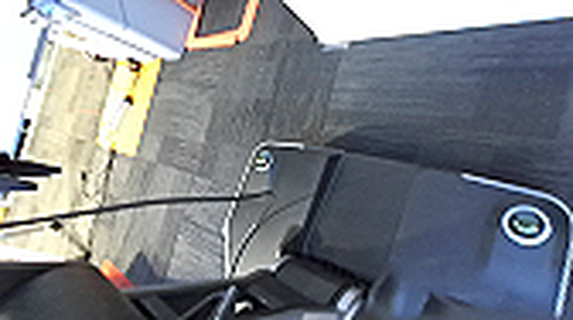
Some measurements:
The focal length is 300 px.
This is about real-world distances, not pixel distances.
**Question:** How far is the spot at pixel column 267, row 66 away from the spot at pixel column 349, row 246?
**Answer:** 856 millimeters

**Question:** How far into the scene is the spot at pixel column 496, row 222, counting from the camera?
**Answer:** 460 millimeters

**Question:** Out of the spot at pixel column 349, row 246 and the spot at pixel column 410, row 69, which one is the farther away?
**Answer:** the spot at pixel column 410, row 69

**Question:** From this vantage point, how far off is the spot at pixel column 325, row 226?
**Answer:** 654 millimeters

